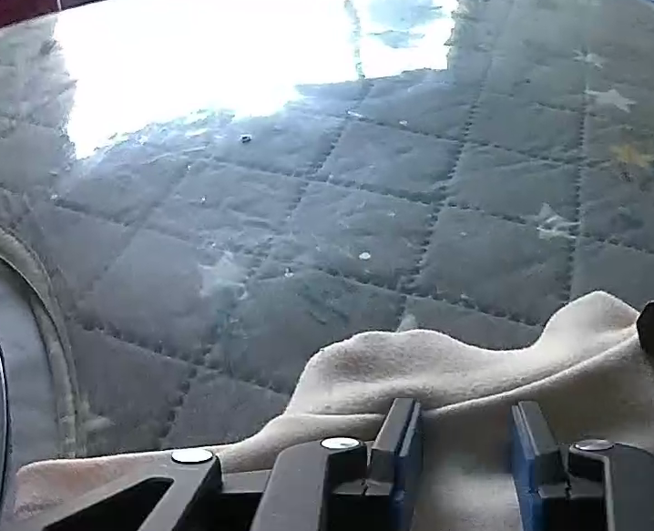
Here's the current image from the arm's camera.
**Camera distance of the spot at pixel (x=460, y=483)?**
156 millimeters

**Tell me if the spot at pixel (x=436, y=204) is nearer to the camera than 100 millimeters. (Y/N)**
N

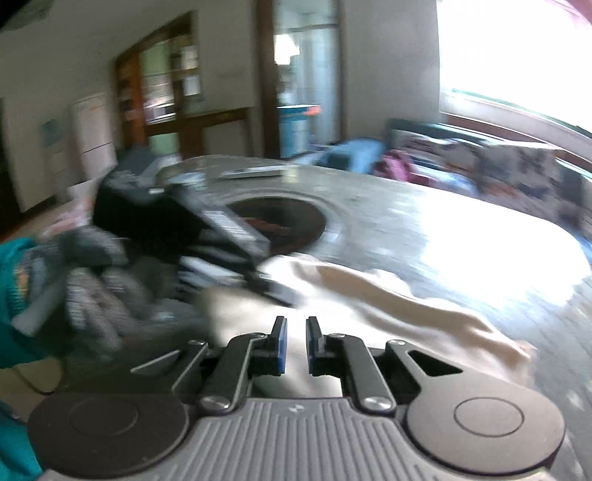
**Camera distance of the spot at pixel (x=104, y=198)?**
172 millimeters

**Tell me if the spot at pixel (x=424, y=277) is nearer to the camera than 700 millimeters. (Y/N)**
Y

